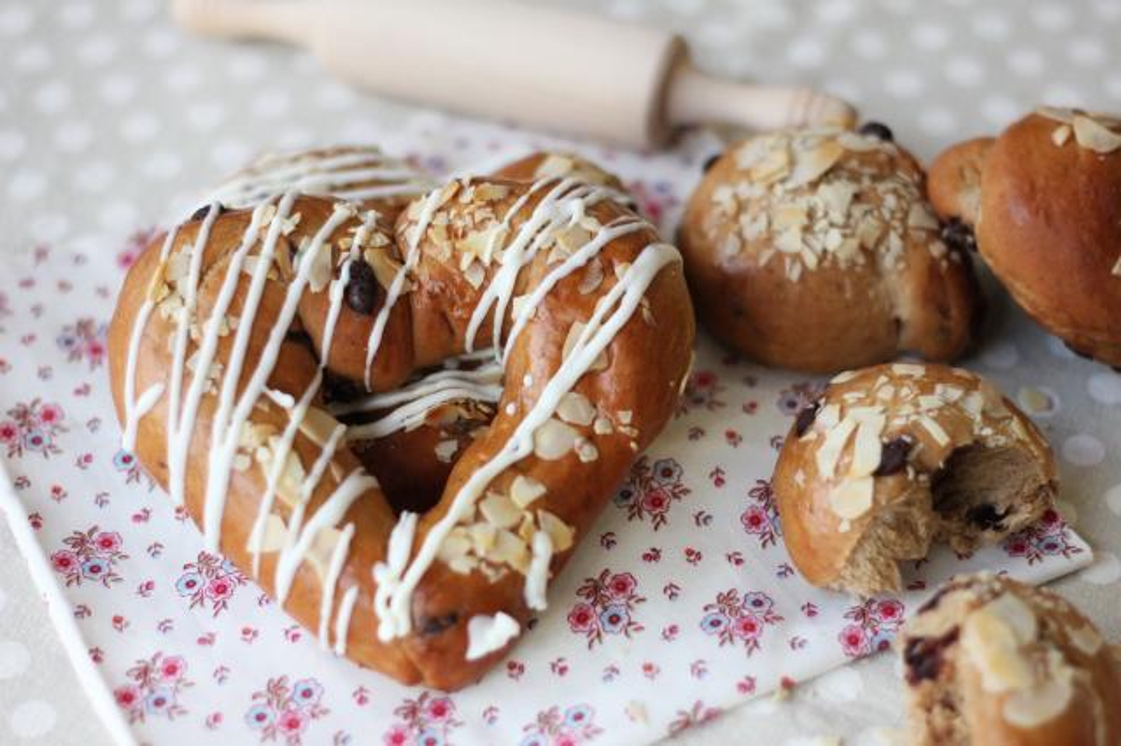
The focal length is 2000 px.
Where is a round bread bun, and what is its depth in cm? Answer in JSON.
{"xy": [824, 253], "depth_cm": 52.7}
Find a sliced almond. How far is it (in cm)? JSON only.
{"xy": [1037, 704], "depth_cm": 43.1}
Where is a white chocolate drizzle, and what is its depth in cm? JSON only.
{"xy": [522, 433], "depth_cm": 48.6}
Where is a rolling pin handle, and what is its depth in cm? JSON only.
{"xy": [748, 104], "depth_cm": 60.0}
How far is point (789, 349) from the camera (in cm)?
54.1
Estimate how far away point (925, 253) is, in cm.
52.9
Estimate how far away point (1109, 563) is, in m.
0.506
